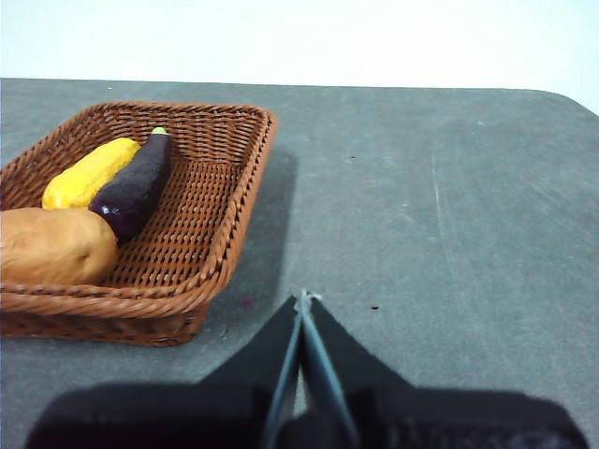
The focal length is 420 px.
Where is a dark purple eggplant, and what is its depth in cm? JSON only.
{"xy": [136, 187], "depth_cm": 32.4}
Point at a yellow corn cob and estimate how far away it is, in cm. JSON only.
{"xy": [90, 172], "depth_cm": 33.7}
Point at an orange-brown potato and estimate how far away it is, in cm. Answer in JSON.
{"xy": [53, 246], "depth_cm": 24.4}
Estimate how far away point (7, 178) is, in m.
0.31
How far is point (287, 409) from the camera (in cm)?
9.6
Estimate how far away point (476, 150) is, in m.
0.52
